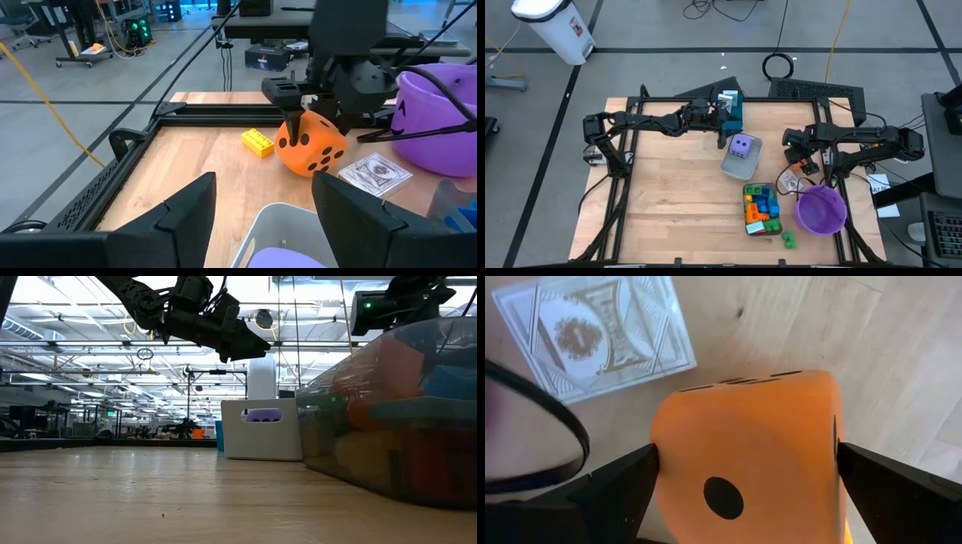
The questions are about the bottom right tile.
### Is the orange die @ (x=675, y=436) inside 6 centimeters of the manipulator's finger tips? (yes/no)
yes

